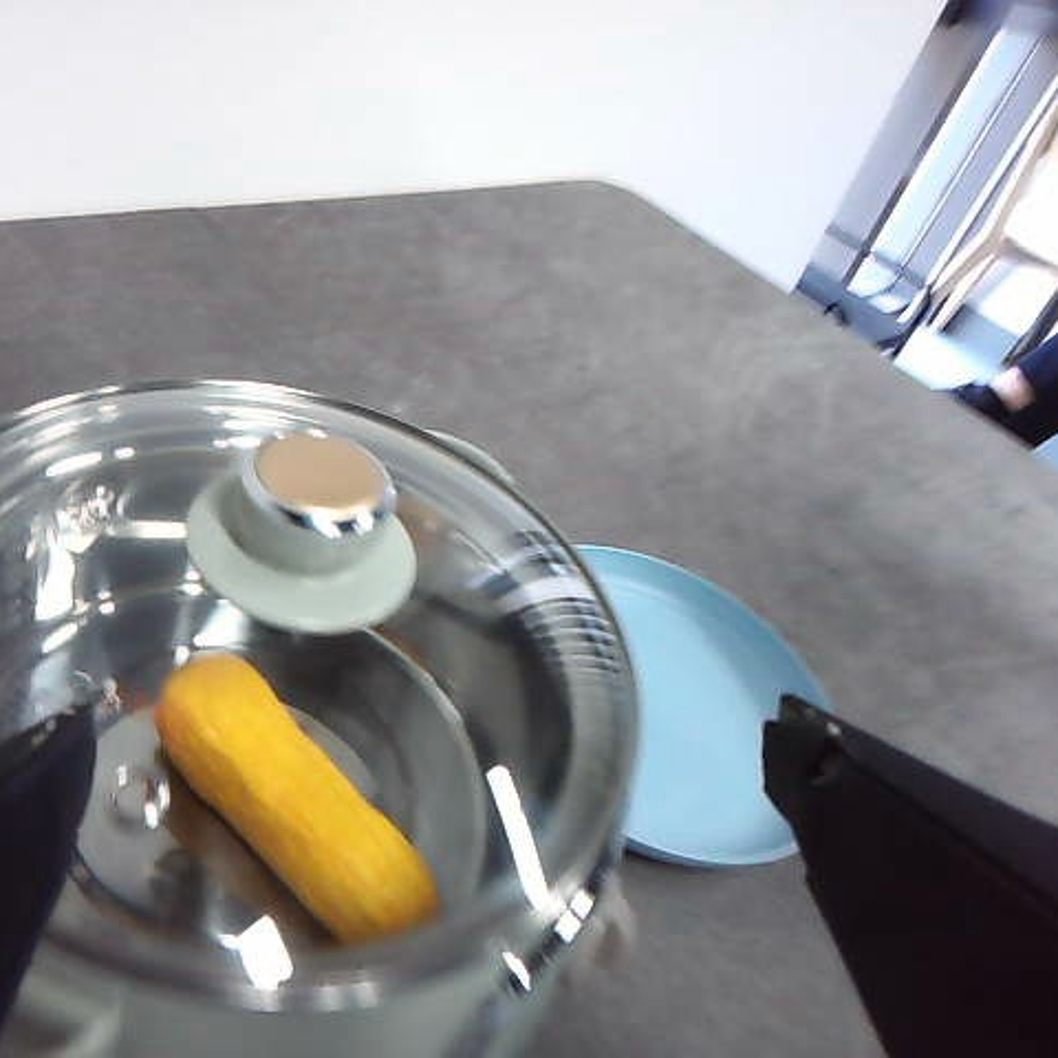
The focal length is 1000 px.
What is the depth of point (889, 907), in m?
0.105
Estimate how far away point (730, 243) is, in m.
1.453
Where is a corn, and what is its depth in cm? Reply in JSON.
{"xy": [230, 737], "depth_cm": 35.0}
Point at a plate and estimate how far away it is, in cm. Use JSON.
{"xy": [715, 671], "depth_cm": 55.6}
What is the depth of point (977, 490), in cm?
81.6
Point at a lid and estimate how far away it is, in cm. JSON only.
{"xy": [113, 534], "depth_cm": 35.8}
